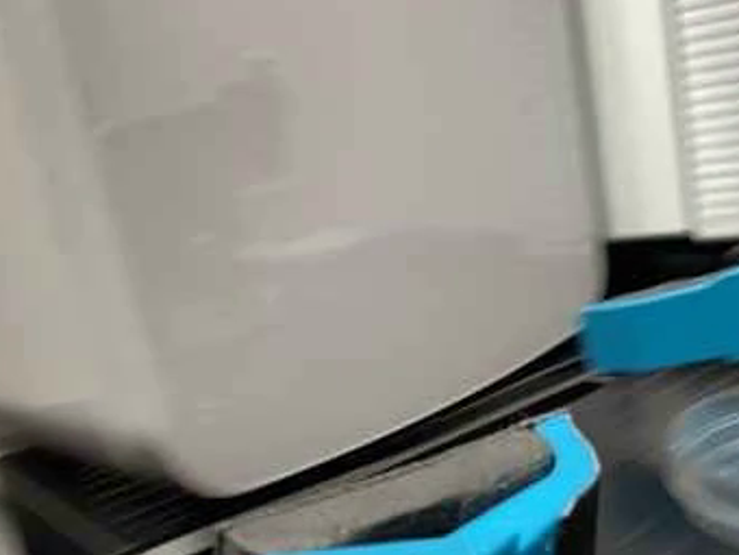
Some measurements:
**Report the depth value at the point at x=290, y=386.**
It's 347 mm away.

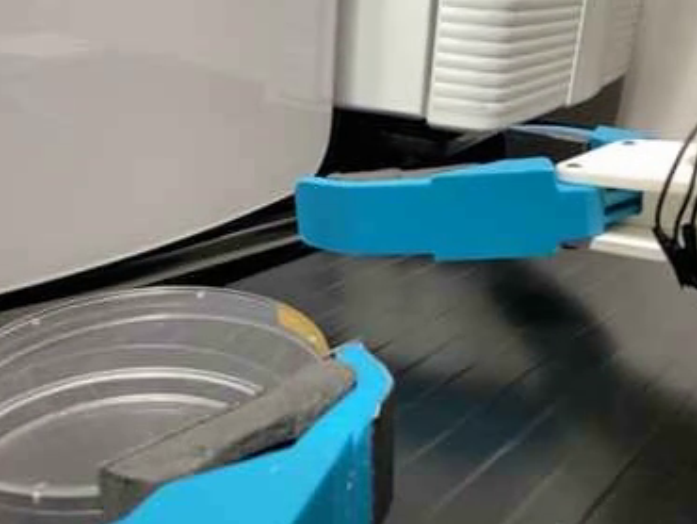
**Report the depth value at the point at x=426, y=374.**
It's 274 mm away.

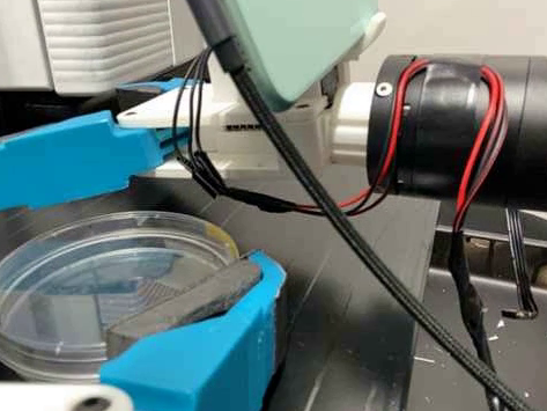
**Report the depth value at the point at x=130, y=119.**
It's 223 mm away.

